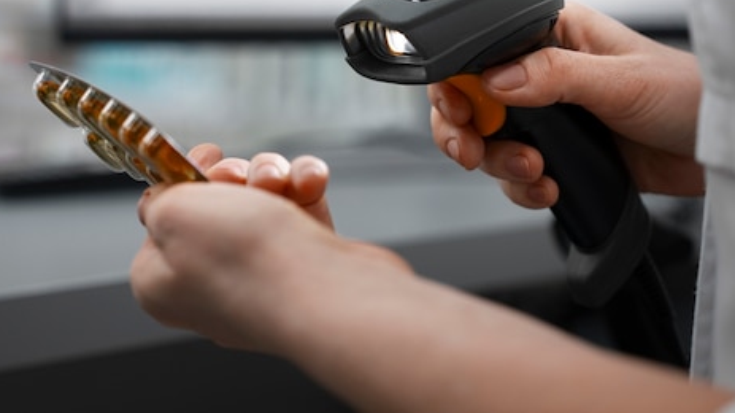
How wide does the scanner handle measure?
[1] 22 millimeters [2] 37 millimeters [3] 65 millimeters [4] 12 millimeters
=> [2]
Depth estimate for the orange trigger button, please.
[1] 450 millimeters [2] 633 millimeters [3] 320 millimeters
=> [2]
Guess how far the barcode scanner @ [564, 134] is from the lens.
[1] 643 millimeters [2] 1232 millimeters
=> [1]
Judging from the image, how far is the orange trigger button @ [480, 104] from the barcode scanner @ [564, 134]?
[1] 57 millimeters [2] 28 millimeters [3] 40 millimeters
=> [3]
